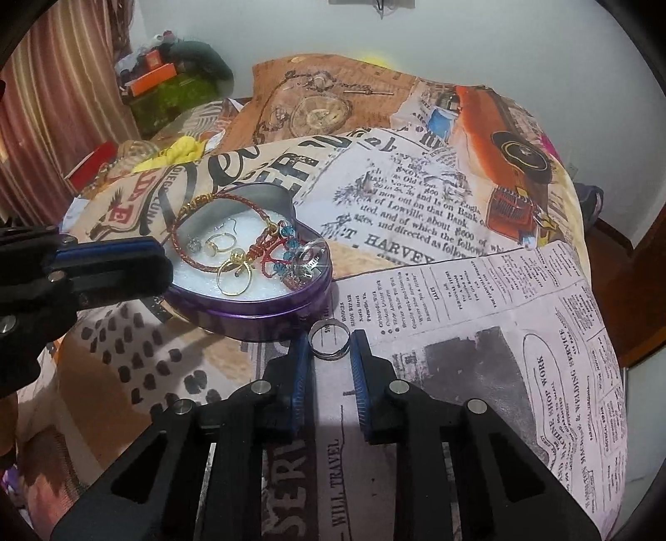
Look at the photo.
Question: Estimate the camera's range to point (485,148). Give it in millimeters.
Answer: approx. 383 mm

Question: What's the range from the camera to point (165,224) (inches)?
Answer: approx. 9.0 in

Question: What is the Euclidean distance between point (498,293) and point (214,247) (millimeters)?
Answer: approx. 180 mm

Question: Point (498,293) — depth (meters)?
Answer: approx. 0.137 m

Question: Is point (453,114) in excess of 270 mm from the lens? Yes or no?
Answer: yes

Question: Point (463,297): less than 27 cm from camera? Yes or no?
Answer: yes

